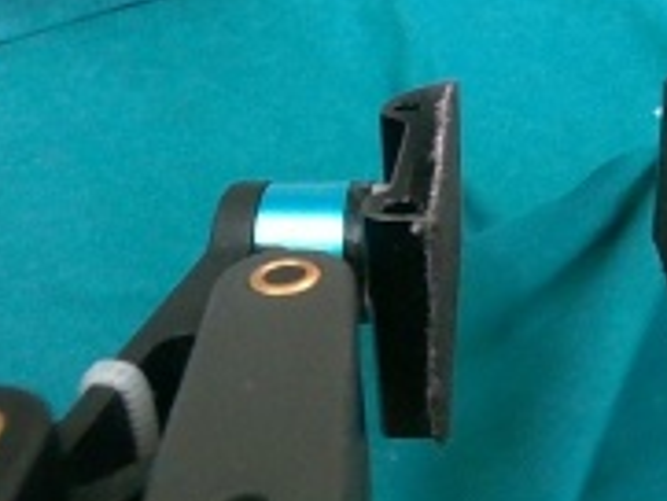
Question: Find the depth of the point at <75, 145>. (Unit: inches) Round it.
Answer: 10

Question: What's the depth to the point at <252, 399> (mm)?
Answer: 64

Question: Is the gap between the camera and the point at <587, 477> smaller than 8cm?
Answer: no

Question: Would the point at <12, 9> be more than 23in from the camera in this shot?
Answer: no

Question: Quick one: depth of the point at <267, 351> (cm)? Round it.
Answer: 7

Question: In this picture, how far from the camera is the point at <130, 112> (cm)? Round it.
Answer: 25

